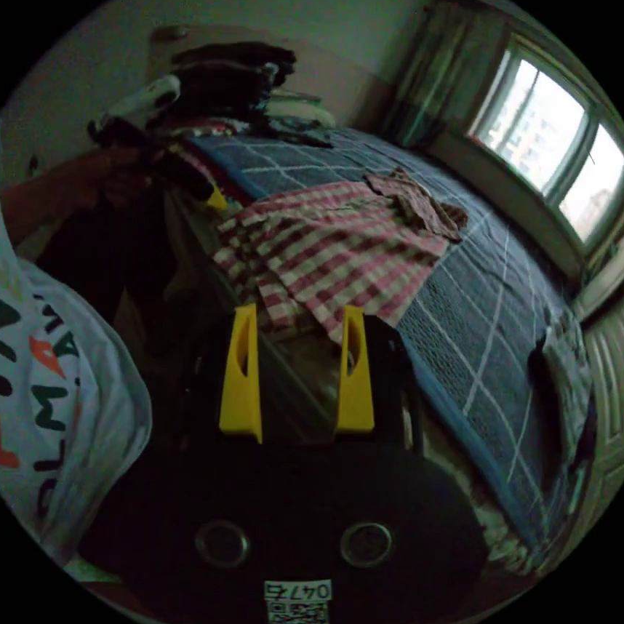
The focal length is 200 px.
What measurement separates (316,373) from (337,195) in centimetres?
31.4

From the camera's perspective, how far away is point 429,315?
0.910ft

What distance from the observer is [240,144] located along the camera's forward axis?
42.8 centimetres

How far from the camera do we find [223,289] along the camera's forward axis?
0.269m

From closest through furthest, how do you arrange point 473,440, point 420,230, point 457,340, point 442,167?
point 473,440 < point 457,340 < point 420,230 < point 442,167

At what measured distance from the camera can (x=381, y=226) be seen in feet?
1.101

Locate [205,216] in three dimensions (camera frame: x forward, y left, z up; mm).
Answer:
(289, 176, 158)

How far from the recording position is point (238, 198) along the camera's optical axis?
290 millimetres

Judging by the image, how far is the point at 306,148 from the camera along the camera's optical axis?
52.9cm

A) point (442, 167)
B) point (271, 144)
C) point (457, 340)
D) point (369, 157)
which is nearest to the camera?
point (457, 340)

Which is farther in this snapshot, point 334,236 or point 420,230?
point 420,230

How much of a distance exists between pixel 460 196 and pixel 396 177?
735 mm

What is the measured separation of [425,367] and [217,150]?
0.606 metres

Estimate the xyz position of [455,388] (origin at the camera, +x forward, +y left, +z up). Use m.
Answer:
(0.221, -0.190, -0.102)

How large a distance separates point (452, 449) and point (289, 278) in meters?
0.294

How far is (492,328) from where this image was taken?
0.320m

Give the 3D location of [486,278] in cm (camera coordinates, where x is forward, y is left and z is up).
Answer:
(42.6, -47.1, 8.7)

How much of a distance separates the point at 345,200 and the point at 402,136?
1.688 m

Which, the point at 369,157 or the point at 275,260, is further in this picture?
the point at 369,157

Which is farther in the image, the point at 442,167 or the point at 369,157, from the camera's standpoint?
the point at 442,167

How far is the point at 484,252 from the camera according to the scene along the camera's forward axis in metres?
0.527

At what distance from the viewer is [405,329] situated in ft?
0.805

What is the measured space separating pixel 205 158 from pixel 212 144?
0.371 feet
